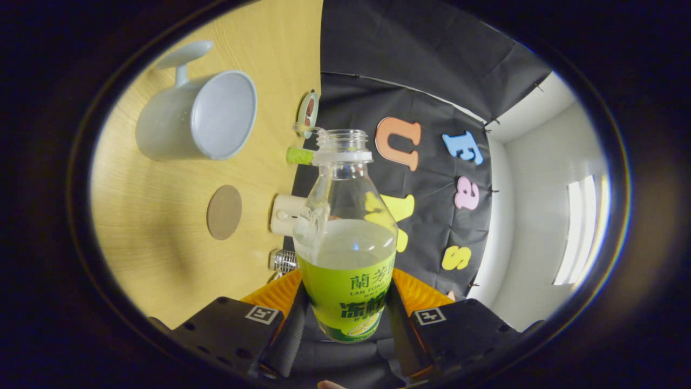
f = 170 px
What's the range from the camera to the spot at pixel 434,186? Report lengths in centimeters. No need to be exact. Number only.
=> 92
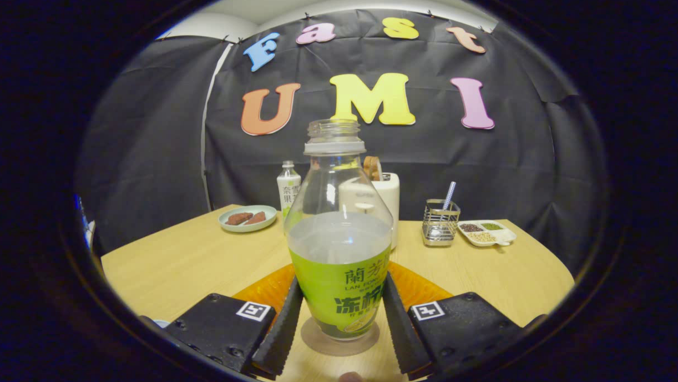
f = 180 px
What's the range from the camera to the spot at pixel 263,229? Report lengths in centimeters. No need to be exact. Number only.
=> 51
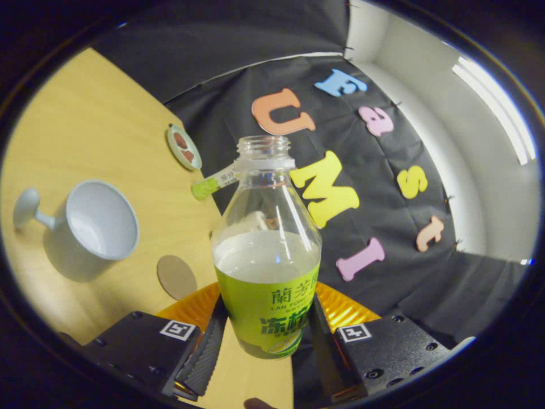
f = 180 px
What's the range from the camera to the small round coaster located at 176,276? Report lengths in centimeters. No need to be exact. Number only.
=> 28
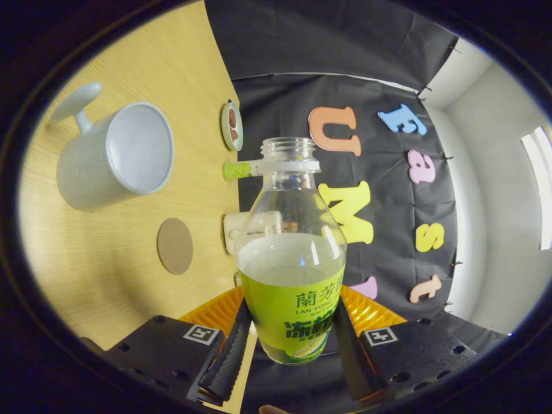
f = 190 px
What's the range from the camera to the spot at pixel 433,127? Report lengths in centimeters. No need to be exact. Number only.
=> 79
